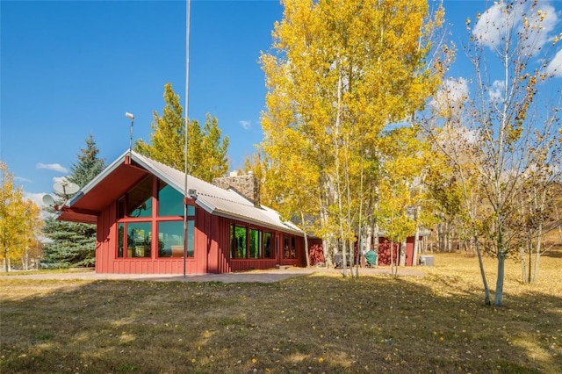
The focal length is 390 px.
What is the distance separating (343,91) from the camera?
17.1 meters

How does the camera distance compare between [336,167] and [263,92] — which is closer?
[336,167]

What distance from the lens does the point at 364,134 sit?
1411cm

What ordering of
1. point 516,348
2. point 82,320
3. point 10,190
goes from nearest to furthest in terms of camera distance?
1. point 516,348
2. point 82,320
3. point 10,190

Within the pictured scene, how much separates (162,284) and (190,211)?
4.39m

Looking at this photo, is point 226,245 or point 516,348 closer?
point 516,348

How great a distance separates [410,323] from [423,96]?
12.4 meters

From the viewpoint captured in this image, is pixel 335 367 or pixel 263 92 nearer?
pixel 335 367

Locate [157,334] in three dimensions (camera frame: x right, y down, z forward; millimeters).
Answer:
(-1783, 2138, 5668)

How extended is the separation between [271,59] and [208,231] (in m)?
9.61

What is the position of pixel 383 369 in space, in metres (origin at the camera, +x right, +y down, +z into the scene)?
(1.14, 2.03, 4.37)

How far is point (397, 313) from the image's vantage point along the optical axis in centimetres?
718

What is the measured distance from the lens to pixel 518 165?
304 inches

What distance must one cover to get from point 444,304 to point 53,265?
21150 millimetres

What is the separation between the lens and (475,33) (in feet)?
26.2

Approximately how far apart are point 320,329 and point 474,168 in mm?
4845

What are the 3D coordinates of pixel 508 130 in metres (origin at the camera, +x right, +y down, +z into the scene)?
(4.50, -1.12, 7.74)

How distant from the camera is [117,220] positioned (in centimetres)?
1528

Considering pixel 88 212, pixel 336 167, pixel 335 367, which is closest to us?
pixel 335 367

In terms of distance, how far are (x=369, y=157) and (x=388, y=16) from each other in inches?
245

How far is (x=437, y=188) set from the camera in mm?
8586

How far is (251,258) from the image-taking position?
17.1m

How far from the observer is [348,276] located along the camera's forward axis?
1254 cm
